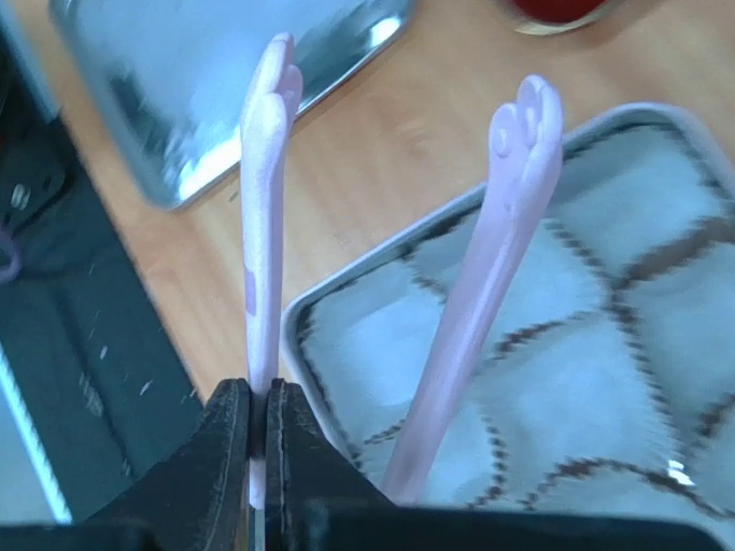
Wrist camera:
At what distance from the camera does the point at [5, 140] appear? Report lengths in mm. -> 439 millimetres
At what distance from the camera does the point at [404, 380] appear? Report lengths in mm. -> 329 millimetres
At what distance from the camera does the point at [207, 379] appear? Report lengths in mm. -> 383 millimetres
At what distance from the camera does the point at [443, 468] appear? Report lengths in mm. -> 309 millimetres
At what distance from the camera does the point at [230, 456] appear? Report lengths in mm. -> 93 millimetres
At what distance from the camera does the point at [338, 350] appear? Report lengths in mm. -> 336 millimetres
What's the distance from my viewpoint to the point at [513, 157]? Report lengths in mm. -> 121 millimetres
